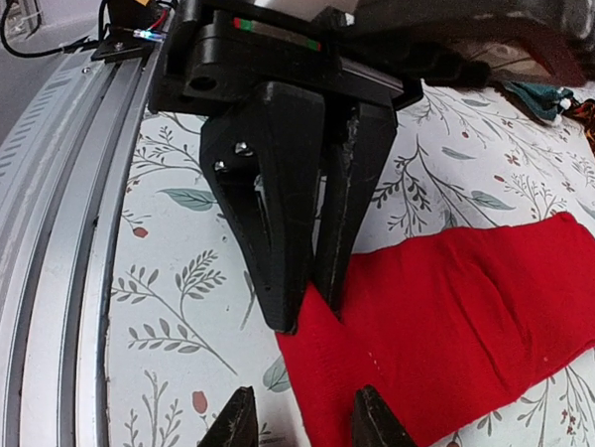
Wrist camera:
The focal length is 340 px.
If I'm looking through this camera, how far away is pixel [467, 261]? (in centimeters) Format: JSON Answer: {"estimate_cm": 14.3}
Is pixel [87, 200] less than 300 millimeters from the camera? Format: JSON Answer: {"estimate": true}
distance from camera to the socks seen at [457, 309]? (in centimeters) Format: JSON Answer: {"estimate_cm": 12.9}
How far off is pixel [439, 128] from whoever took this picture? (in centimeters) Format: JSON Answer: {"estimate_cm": 23.4}
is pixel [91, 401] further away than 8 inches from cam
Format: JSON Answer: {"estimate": false}
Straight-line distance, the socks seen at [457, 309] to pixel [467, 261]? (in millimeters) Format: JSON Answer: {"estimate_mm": 26}
